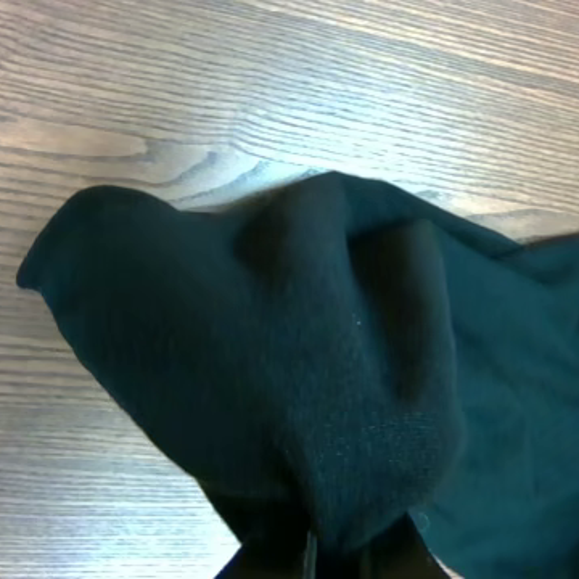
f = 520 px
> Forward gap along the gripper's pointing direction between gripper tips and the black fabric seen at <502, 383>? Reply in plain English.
The remaining forward travel before the fingers are even with the black fabric seen at <502, 383> is 22.8 centimeters.
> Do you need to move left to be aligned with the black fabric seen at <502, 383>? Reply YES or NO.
NO
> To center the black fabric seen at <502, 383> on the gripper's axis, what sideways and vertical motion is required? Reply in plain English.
To center the black fabric seen at <502, 383> on the tool axis, the gripper moves 11.5 centimeters right and 14.6 centimeters down.
